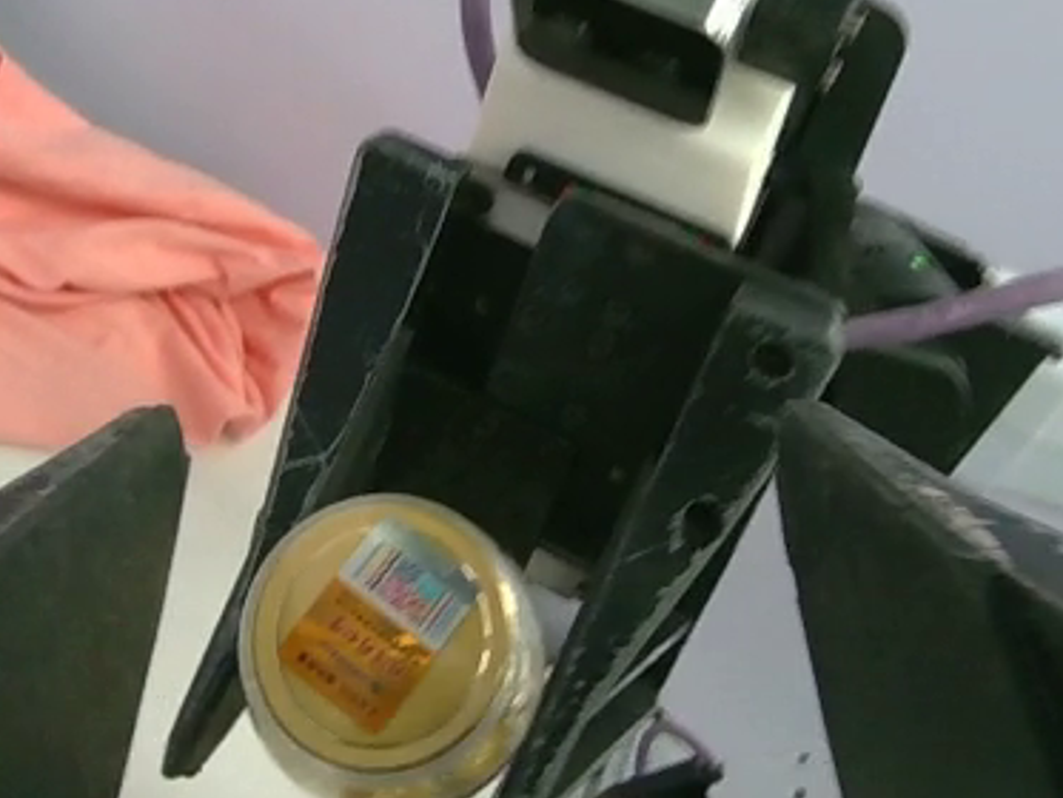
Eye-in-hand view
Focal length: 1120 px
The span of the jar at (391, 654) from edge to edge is 5.1 centimetres.
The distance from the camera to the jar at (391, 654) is 17.5 centimetres.
